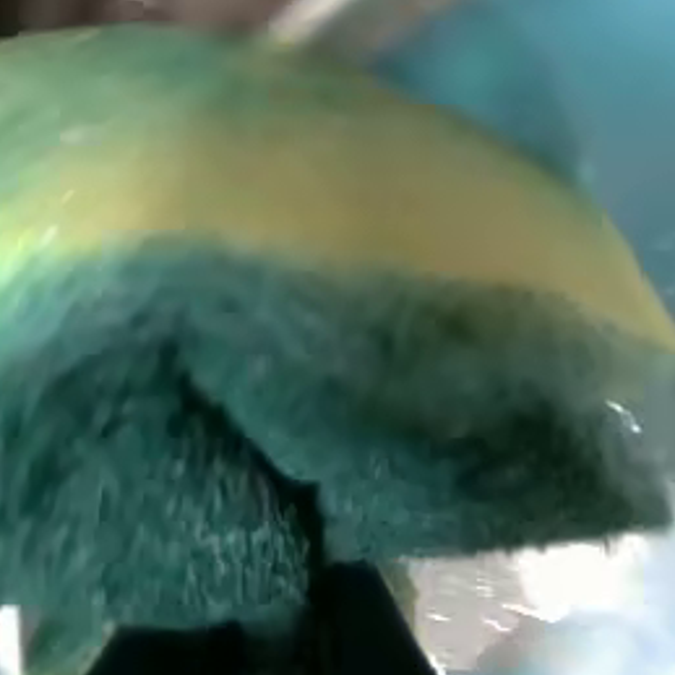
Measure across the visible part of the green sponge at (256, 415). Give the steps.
Real size ≈ 5.0 cm
Opposite edges: (236, 45), (268, 620)
Size in pixels = √((268 − 236)² + (620 − 45)²) = 576 px
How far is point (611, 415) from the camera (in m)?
0.076
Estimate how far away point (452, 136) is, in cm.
7.8
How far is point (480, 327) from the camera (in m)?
0.070
